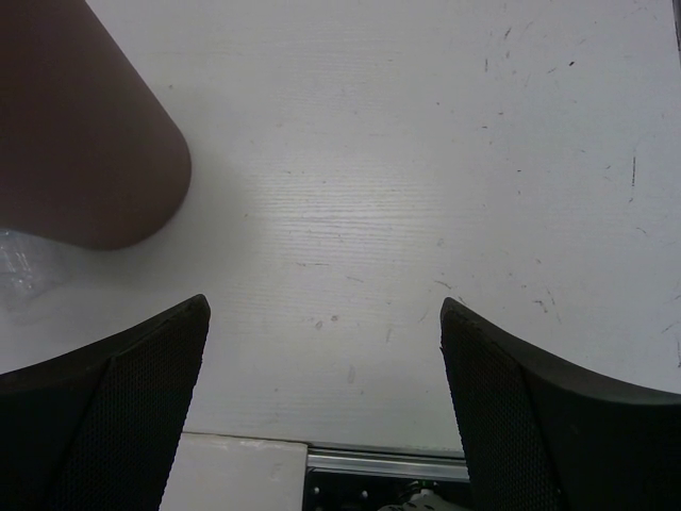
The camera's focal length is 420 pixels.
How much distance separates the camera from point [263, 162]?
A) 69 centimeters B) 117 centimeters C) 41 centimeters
C
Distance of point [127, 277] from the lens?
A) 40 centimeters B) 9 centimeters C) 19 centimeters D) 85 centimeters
A
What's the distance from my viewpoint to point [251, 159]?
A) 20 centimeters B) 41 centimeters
B
